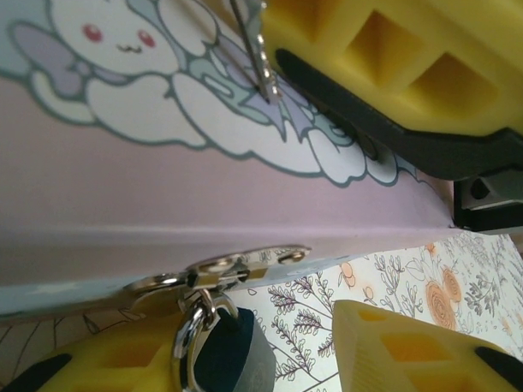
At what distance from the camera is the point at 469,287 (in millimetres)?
290

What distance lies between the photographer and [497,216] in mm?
82

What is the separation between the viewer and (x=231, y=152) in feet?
0.134

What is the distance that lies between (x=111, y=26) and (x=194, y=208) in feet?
0.073

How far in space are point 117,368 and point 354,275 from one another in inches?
5.65

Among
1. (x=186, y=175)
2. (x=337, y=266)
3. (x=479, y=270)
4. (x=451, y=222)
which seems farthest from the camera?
(x=479, y=270)

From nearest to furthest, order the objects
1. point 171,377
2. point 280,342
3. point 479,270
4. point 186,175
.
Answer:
point 186,175 < point 171,377 < point 280,342 < point 479,270

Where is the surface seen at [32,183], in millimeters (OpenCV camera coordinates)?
(-18, -1, 26)

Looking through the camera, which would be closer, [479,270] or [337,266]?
[337,266]

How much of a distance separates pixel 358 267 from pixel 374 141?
0.423 ft

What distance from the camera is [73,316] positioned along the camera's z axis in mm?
86

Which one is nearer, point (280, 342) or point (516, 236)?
point (280, 342)

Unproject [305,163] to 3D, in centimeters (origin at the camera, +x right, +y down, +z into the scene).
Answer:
(0.7, -0.5, 5.1)

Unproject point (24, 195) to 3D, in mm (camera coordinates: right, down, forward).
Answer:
(-18, 0, 26)

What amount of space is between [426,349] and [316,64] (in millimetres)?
63

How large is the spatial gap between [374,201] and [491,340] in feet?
0.974

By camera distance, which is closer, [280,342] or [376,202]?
[376,202]

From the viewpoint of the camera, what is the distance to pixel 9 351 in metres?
0.076

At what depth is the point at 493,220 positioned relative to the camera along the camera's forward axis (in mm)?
83

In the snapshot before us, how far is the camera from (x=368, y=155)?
67 mm

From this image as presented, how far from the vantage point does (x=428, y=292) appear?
23.2 centimetres

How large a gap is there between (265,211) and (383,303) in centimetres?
17.3

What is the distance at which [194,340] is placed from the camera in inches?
2.92
